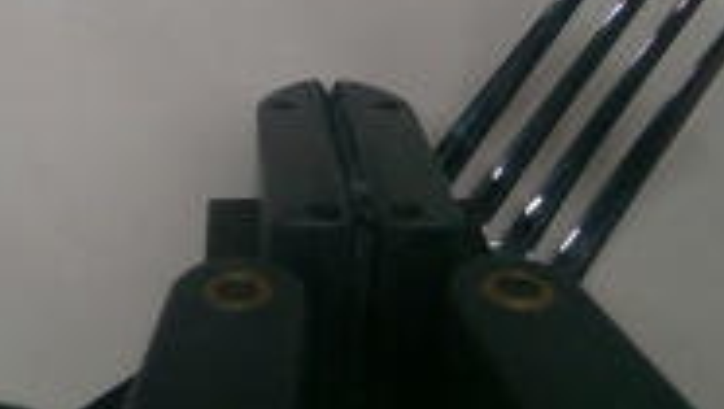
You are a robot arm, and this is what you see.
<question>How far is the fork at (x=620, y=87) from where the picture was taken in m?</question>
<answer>It's 0.118 m away.</answer>
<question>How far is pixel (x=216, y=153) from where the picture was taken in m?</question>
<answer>It's 0.114 m away.</answer>
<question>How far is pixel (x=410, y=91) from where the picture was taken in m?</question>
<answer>It's 0.117 m away.</answer>
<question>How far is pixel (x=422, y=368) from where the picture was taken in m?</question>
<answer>It's 0.078 m away.</answer>
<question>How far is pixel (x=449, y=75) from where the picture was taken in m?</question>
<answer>It's 0.117 m away.</answer>
